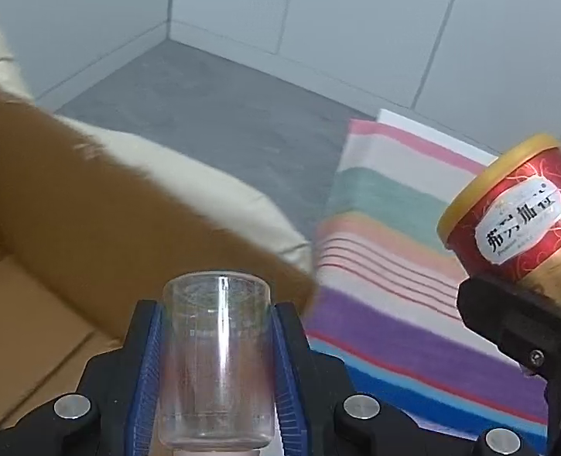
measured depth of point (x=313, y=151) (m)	1.31
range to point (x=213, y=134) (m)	1.28
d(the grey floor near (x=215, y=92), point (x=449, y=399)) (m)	1.22
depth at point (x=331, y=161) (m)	1.30
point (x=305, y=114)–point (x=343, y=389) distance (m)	1.39
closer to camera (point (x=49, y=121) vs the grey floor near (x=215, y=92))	point (x=49, y=121)
